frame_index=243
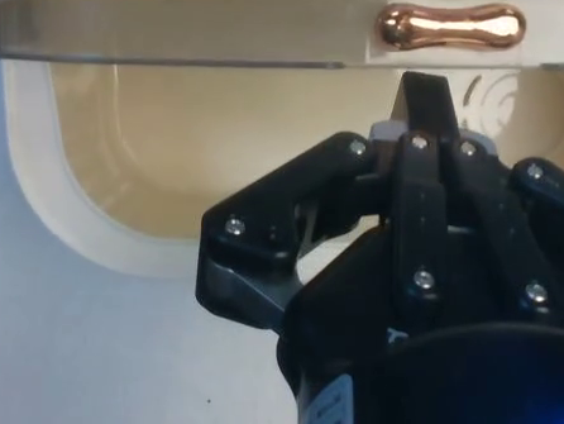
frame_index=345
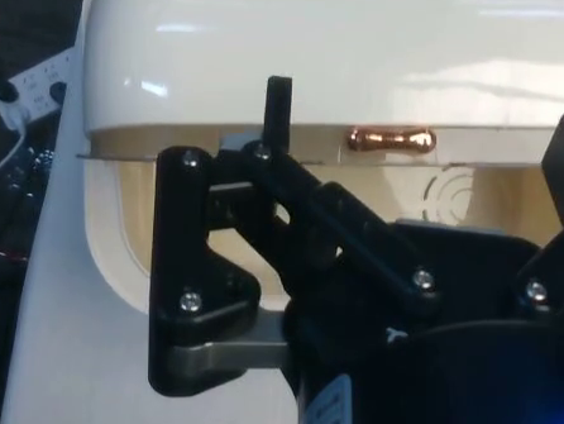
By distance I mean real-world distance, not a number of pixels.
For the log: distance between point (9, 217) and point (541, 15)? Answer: 49.1 inches
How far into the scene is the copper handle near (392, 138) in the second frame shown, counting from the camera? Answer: 14.5 inches
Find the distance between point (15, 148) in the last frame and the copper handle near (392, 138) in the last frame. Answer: 47.7 inches
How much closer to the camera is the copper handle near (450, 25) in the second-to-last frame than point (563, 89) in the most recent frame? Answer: 6.0 inches
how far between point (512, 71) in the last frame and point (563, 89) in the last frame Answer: 1.1 inches
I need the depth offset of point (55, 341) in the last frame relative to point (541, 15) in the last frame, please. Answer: 10.5 inches
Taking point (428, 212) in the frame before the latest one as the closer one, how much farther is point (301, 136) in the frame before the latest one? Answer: 14.1 inches
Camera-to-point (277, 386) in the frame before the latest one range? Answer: 21.1 inches
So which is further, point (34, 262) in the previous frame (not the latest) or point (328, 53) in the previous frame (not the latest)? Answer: point (34, 262) in the previous frame (not the latest)
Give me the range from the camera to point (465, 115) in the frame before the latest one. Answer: 19.5 inches
